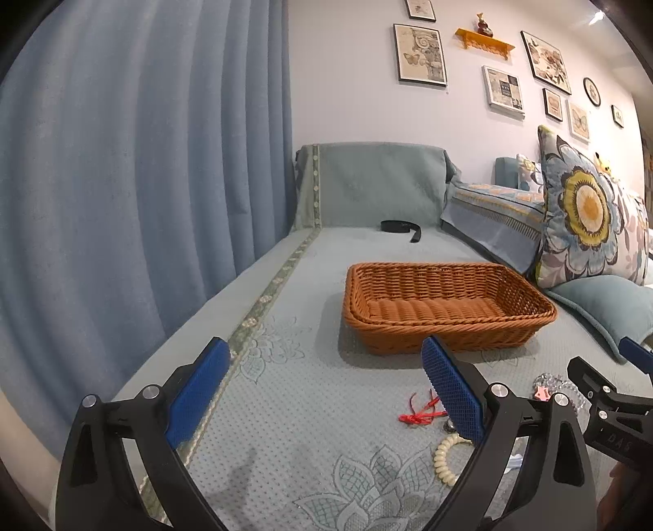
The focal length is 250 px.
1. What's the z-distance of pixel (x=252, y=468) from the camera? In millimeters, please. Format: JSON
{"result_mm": 152}
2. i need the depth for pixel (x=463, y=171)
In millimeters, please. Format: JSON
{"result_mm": 1261}
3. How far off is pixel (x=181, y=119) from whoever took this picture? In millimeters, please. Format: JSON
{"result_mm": 405}
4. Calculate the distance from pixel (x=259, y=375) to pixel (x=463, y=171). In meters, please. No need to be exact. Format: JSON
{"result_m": 1.52}
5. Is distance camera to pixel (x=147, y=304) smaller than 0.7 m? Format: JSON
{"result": true}
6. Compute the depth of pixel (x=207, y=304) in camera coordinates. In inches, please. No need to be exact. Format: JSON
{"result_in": 19}
